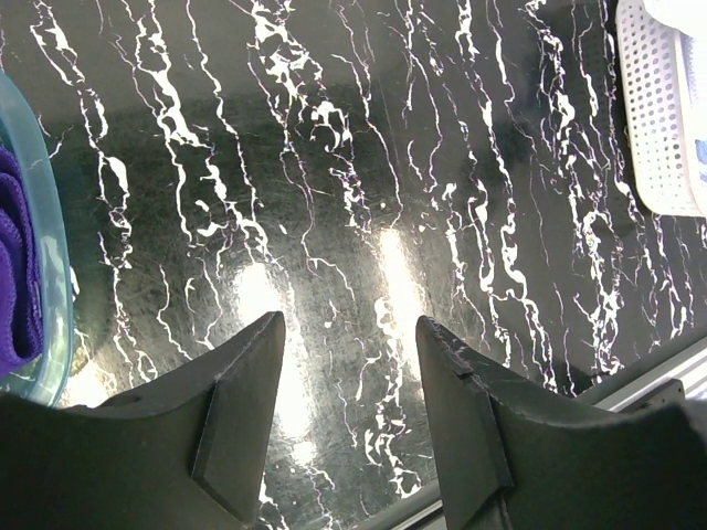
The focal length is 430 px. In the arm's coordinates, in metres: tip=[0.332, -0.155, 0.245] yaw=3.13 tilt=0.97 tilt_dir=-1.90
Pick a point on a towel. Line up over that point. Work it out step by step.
Towel: pixel (20, 304)
Going straight down, the gripper lands at: (233, 299)
Gap right in the picture: about -0.137 m
Gap up in the picture: about -0.003 m
Picture right, in the arm's axes = (cos(yaw), sin(yaw)) = (cos(3.13), sin(3.13)) = (-1.000, 0.012)
Picture up, in the arm's axes = (-sin(yaw), cos(yaw)) = (-0.012, -1.000)
Move = gap right * picture right + gap up * picture up = -0.137 * (-1.000, 0.012) + (-0.003) * (-0.012, -1.000) = (0.137, 0.001) m
New position = tip + move = (0.332, -0.155) + (0.137, 0.001) = (0.469, -0.154) m
Distance to move = sqrt(0.137^2 + 0.001^2) = 0.137 m
Lined up before moving (within 0.02 m)? 0.137 >= 0.02, so no
